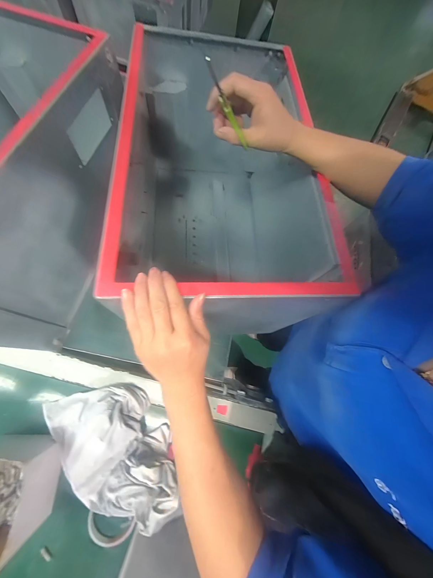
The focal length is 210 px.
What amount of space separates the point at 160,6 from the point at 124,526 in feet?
6.370

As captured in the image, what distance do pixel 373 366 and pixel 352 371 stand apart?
0.078 ft

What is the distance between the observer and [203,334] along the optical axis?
0.750 feet

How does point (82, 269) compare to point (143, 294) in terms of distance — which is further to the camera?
point (82, 269)

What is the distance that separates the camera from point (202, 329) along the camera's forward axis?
0.229 m

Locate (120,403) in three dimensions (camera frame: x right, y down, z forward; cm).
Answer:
(-19.1, 22.8, 42.6)

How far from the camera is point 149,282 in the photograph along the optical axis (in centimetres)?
22.2

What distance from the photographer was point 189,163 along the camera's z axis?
65.8cm

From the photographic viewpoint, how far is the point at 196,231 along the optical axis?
0.620m

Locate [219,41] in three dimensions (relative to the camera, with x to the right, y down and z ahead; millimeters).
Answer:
(6, -484, 419)

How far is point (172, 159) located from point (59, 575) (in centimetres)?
93.1

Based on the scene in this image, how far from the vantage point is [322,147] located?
287 millimetres

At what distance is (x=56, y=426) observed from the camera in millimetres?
409

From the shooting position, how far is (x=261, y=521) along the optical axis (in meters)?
0.196

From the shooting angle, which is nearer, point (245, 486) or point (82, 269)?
point (245, 486)

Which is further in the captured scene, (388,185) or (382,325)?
(388,185)

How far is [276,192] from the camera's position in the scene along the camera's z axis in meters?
0.488

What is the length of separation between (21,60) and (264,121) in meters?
0.556

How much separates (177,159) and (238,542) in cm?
76.4

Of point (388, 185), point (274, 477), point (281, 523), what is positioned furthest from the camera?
point (274, 477)

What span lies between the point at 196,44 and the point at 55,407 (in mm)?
768

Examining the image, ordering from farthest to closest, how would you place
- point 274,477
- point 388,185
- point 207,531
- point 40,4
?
point 40,4 > point 274,477 > point 388,185 > point 207,531

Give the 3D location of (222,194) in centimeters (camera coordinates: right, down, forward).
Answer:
(1.8, -29.7, 67.4)
